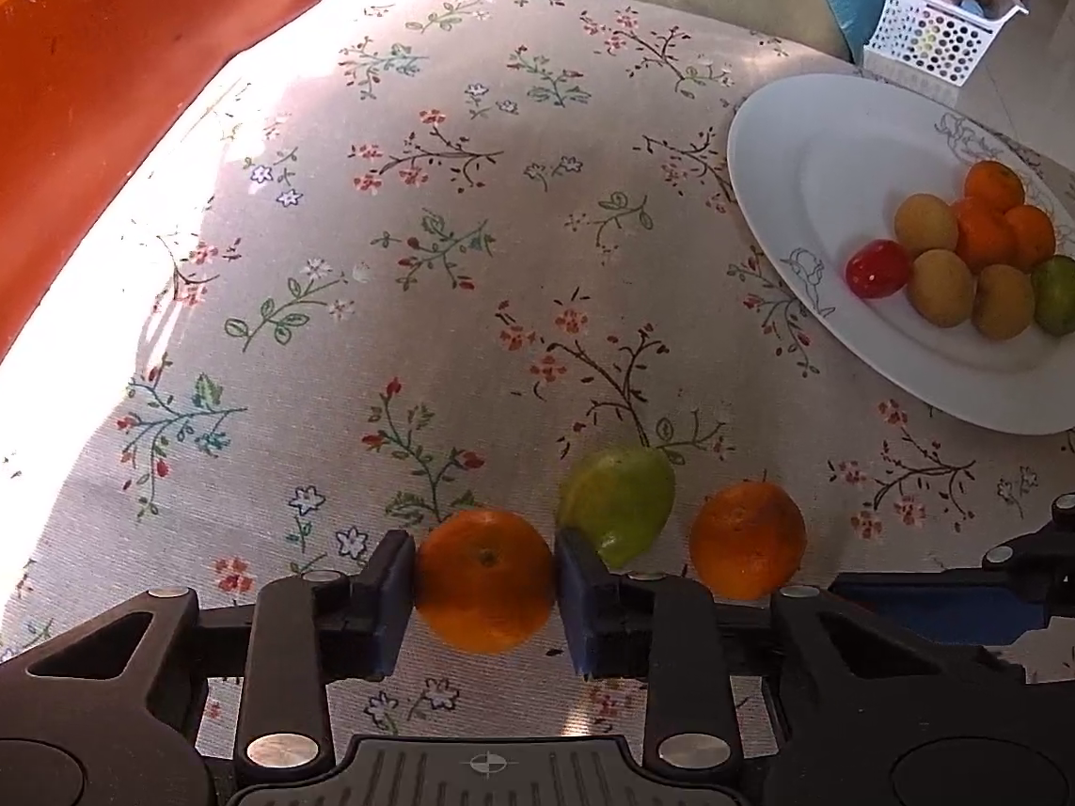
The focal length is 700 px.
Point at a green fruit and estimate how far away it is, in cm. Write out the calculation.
Location: (617, 497)
Edges: (577, 464), (660, 529)
Size in the image = √((660 − 577)² + (529 − 464)²) = 105 px
Physical size ≈ 2.7 cm
Distance from the camera = focal length × physical size / size in the image = 700 × 2.7 / 105 = 18.0 cm
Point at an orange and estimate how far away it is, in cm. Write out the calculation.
Location: (486, 578)
Edges: (484, 509), (484, 653)
Size in the image = 653 − 509 = 144 px
Physical size ≈ 3.1 cm
Distance from the camera = focal length × physical size / size in the image = 700 × 3.1 / 144 = 15.1 cm
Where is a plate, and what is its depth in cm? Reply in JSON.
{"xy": [826, 153], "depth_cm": 27.9}
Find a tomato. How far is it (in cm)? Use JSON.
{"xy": [877, 273], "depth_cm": 22.2}
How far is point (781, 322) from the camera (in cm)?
23.3
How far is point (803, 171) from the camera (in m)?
0.269
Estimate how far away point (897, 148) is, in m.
0.288
